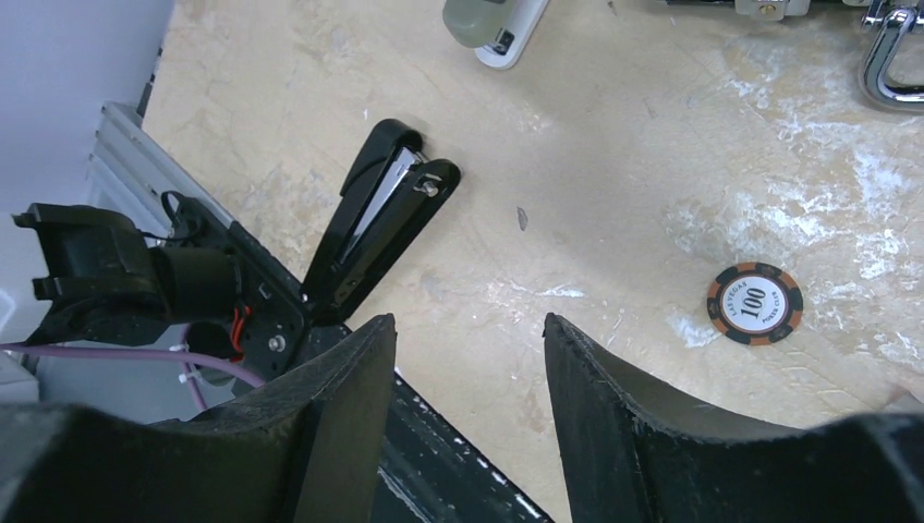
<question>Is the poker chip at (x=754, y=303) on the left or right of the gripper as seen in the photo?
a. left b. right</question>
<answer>b.</answer>
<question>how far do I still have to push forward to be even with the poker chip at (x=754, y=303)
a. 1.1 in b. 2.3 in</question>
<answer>b.</answer>
